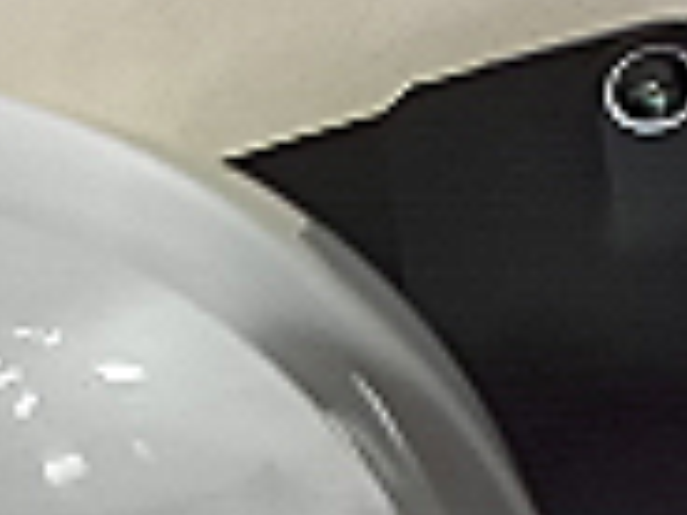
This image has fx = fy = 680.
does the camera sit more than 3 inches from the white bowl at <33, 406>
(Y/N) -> Y
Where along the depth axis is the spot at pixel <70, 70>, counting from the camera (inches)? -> 39.6
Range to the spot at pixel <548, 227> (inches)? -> 16.6
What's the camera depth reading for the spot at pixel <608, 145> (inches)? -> 16.5
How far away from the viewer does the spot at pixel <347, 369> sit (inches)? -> 5.2
